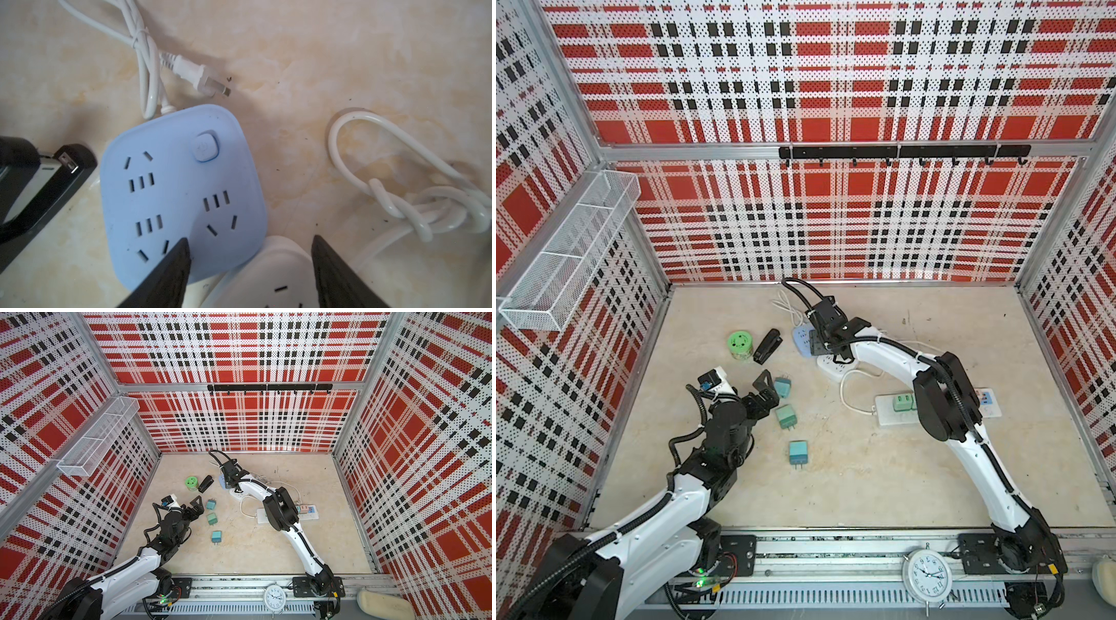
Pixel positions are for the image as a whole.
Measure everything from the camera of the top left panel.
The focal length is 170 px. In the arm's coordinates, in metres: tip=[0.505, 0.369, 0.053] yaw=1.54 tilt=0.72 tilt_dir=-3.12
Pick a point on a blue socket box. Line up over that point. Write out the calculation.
Blue socket box: pixel (181, 187)
Where the gripper would land: (247, 245)
Error right in the image: about -0.041 m
Error up in the image: about 0.031 m
Image right, in the arm's axes = (cos(yaw), sin(yaw)) = (cos(1.54), sin(1.54)) = (0.031, 1.000)
Image up, in the arm's axes = (-sin(yaw), cos(yaw)) = (-1.000, 0.031)
Move = error right * image right + error up * image up = -0.041 * (0.031, 1.000) + 0.031 * (-1.000, 0.031) = (-0.032, -0.040) m
Goal = tip + move = (0.505, 0.369) + (-0.032, -0.040) = (0.473, 0.329) m
Length of the move = sqrt((-0.032)^2 + (-0.040)^2) = 0.051 m
Lined up before the move (within 0.02 m)? 0.051 >= 0.02, so no
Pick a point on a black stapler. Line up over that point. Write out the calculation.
Black stapler: pixel (57, 188)
Where the gripper would land: (247, 245)
Error right in the image: about -0.146 m
Error up in the image: about 0.033 m
Image right, in the arm's axes = (cos(yaw), sin(yaw)) = (cos(1.54), sin(1.54)) = (0.031, 1.000)
Image up, in the arm's axes = (-sin(yaw), cos(yaw)) = (-1.000, 0.031)
Move = error right * image right + error up * image up = -0.146 * (0.031, 1.000) + 0.033 * (-1.000, 0.031) = (-0.038, -0.145) m
Goal = tip + move = (0.505, 0.369) + (-0.038, -0.145) = (0.467, 0.224) m
Length of the move = sqrt((-0.038)^2 + (-0.145)^2) = 0.150 m
Lined up before the move (within 0.02 m)? 0.150 >= 0.02, so no
